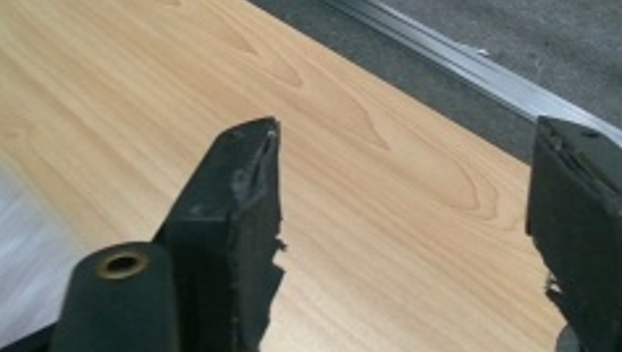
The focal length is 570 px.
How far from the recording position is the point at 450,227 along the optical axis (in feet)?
1.136

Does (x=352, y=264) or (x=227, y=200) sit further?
(x=352, y=264)

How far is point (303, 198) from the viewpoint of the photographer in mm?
366

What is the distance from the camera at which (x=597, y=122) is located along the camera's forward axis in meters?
1.128

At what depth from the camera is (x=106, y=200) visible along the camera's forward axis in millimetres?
378

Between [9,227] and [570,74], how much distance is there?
1.153 metres

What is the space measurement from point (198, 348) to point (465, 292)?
270mm

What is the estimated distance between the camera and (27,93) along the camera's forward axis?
0.436 metres

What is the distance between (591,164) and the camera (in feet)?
0.263

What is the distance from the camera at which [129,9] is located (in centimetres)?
48.0

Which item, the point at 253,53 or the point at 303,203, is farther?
the point at 253,53

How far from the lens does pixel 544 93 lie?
3.836 feet

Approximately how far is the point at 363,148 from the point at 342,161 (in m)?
0.017

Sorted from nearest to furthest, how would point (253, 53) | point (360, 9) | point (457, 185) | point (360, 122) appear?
point (457, 185) → point (360, 122) → point (253, 53) → point (360, 9)

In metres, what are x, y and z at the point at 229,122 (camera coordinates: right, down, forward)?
(-0.056, -0.038, 0.406)

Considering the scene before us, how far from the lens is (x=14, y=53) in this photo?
461mm

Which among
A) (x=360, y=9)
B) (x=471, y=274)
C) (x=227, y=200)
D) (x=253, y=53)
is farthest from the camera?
(x=360, y=9)

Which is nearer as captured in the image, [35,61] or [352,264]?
[352,264]

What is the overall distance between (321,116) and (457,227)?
12.3 centimetres

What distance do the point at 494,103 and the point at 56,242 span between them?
0.993 m

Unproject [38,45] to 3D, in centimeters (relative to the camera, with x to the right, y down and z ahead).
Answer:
(-21.6, -10.4, 46.4)

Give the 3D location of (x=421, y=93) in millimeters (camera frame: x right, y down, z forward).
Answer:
(239, -179, 1209)

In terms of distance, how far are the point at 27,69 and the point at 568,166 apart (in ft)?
1.489
